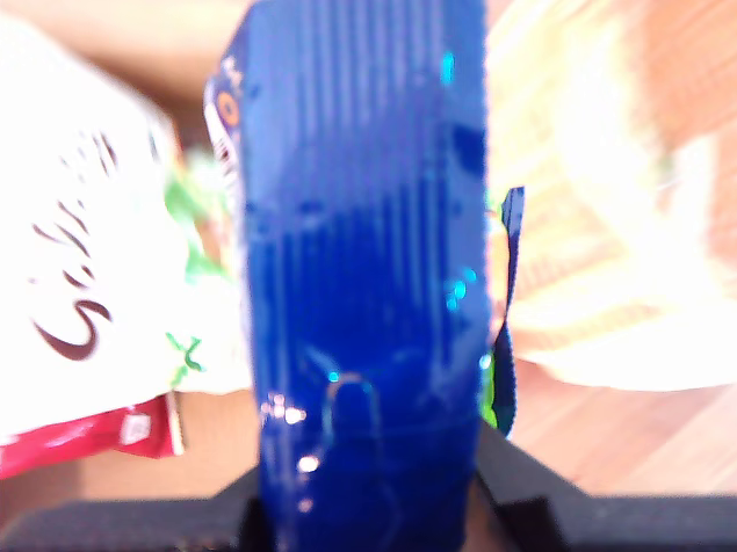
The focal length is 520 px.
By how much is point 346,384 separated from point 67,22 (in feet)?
0.889

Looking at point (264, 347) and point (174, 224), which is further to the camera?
point (174, 224)

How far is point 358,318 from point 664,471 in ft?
1.011

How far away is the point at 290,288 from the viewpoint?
0.205 ft

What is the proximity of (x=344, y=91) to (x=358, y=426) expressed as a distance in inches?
1.57

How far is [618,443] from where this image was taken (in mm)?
292

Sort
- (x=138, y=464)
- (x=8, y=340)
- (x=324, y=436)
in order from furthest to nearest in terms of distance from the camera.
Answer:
(x=138, y=464) → (x=8, y=340) → (x=324, y=436)

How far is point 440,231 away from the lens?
0.206 ft

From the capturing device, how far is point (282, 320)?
62mm

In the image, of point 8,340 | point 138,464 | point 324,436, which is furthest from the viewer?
point 138,464

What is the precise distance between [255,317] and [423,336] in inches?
0.80

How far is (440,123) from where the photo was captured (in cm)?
6.3

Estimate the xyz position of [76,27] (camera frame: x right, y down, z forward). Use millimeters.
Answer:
(-139, -118, 253)

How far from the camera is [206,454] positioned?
0.235 metres

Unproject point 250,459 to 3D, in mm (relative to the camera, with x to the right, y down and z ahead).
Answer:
(-54, 84, 241)

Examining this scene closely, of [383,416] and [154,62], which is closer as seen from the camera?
[383,416]

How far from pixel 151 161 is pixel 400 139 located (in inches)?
6.54

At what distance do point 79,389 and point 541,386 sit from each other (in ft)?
0.726

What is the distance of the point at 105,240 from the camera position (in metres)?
0.182

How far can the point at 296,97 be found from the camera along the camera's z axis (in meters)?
0.063

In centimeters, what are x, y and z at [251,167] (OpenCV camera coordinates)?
(-1.4, -1.3, 6.4)

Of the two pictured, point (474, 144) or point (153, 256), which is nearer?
point (474, 144)

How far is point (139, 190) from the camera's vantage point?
7.66 inches
